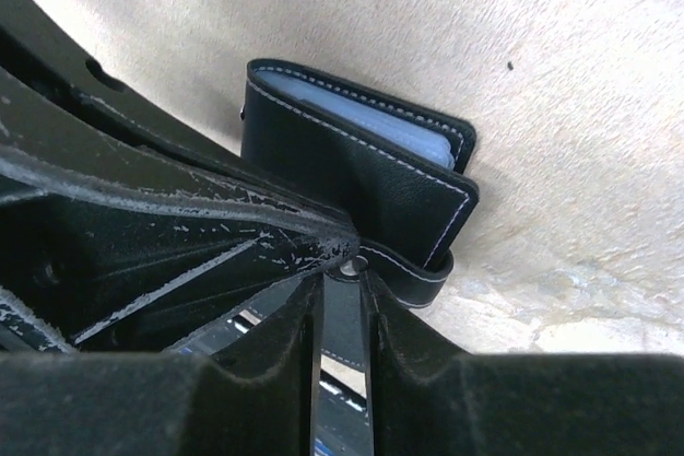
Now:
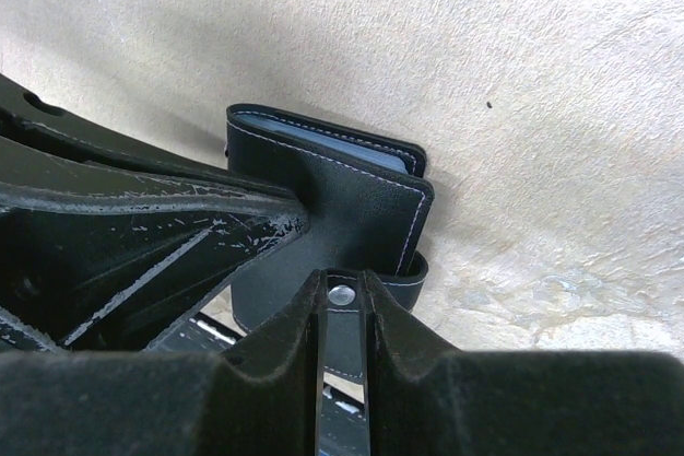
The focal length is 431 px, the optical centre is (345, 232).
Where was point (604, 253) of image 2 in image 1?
[624, 248]
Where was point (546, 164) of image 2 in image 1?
[569, 141]
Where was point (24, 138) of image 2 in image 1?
moved
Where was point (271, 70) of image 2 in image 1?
[266, 11]
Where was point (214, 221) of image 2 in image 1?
moved
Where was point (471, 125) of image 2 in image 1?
[487, 89]
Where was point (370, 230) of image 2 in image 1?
moved
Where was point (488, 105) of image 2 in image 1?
[509, 66]
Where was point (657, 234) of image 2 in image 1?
out of view
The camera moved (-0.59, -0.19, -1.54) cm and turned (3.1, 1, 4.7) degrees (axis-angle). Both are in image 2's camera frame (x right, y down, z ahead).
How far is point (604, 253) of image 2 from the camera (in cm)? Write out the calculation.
In image 1: (624, 248)
Lens distortion: small
With the camera's turn undone = (624, 248) rotated by (-3.1, -1, -4.7) degrees = (615, 249)
Disparity in x = 615 - 604 = 11 px
Pixels from centre = 615 - 345 = 270 px
Depth = (focal length * move right - pixels from centre * move ahead) / disparity = (431 * (-0.59) - 270 * (-1.54)) / 11 = (-254.29 - (-415.8)) / 11 = 161.51 / 11 = 14.7 cm
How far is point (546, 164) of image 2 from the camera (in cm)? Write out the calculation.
In image 1: (569, 141)
Lens distortion: small
With the camera's turn undone = (569, 141) rotated by (-3.1, -1, -4.7) degrees = (550, 148)
Disparity in y = 148 - 164 = -16 px
Pixels from centre = 148 - 232 = -84 px
Depth = (focal length * move down - pixels from centre * move ahead) / disparity = (431 * (-0.19) - (-84) * (-1.54)) / (-16) = (-81.89 - 129.36) / (-16) = -211.25 / (-16) = 13.2 cm
